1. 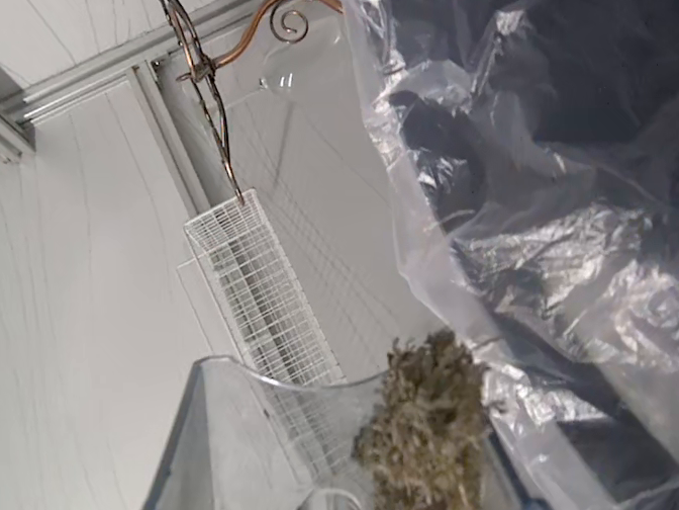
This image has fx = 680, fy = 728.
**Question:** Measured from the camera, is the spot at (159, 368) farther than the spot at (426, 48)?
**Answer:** yep

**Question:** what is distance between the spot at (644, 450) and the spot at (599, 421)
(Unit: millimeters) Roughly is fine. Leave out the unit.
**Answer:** 14

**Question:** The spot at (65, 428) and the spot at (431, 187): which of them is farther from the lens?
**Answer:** spot at (65, 428)

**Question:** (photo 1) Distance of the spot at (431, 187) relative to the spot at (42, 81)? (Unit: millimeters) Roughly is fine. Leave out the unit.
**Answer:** 758

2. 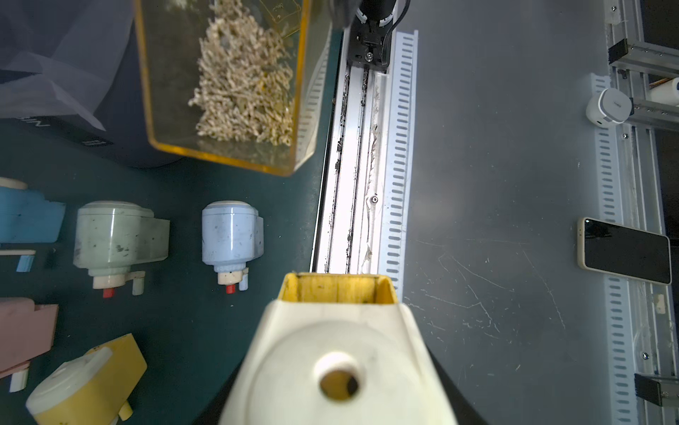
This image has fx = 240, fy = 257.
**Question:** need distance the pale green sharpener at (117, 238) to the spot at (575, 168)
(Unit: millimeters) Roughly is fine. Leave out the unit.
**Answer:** 655

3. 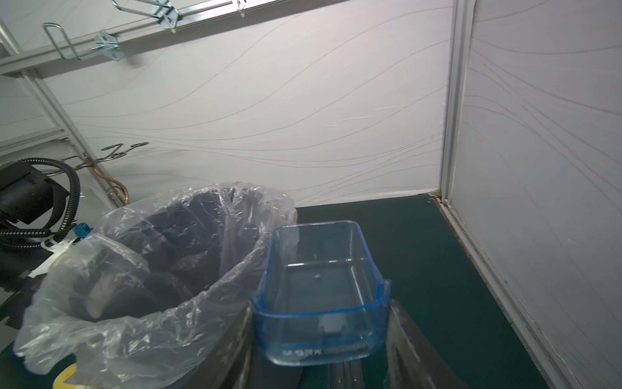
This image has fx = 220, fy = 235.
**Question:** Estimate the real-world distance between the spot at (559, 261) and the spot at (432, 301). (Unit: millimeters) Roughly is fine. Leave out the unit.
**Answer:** 209

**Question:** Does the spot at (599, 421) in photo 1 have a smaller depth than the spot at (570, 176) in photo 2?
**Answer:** yep

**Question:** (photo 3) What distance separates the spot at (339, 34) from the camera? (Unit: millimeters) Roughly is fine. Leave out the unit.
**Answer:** 560

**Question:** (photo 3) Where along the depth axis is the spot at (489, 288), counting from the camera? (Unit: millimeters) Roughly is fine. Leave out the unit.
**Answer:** 473

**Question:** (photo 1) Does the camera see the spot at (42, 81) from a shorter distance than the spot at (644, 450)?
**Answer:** nope

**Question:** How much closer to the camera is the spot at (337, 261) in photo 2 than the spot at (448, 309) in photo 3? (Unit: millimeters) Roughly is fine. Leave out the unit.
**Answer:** 85

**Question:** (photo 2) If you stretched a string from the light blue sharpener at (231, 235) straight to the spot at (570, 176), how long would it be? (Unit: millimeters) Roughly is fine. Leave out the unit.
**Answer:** 529

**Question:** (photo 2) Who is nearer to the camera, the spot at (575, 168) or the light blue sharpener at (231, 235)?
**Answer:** light blue sharpener at (231, 235)

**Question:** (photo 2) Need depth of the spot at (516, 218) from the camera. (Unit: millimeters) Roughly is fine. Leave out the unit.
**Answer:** 377

